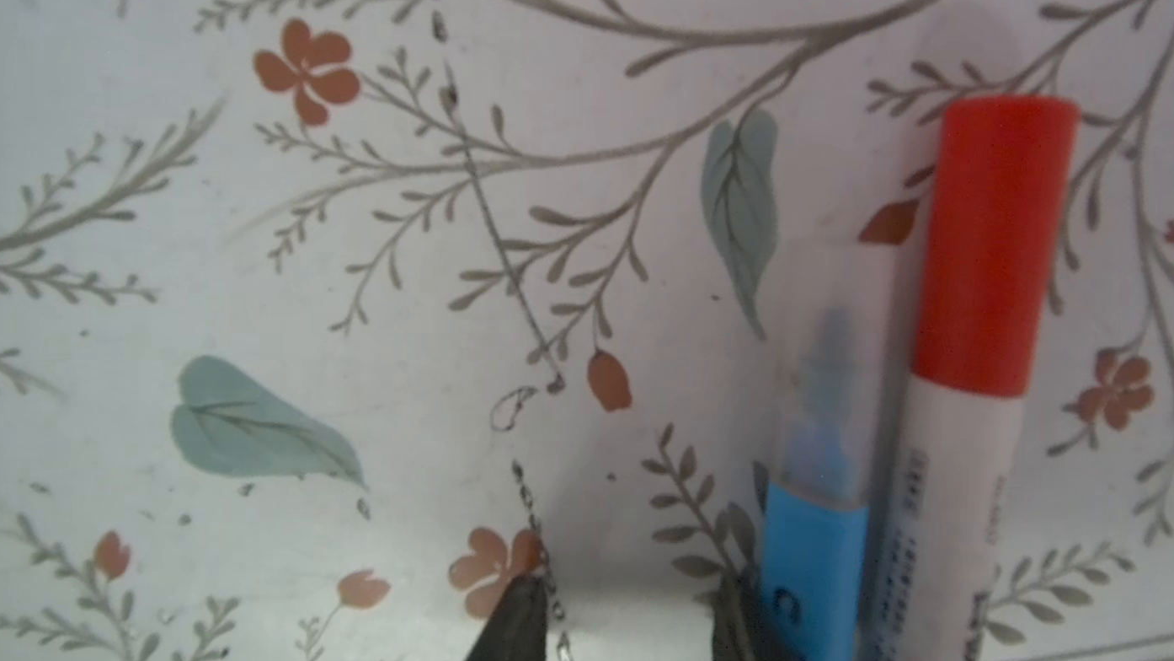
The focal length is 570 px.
To move the translucent pen cap seen at [841, 293] farther from the frame's centre, would a right or left pan of the camera help?
left
In a left-to-right scan of the image, is the translucent pen cap seen at [841, 293] met before or after the midpoint?
after
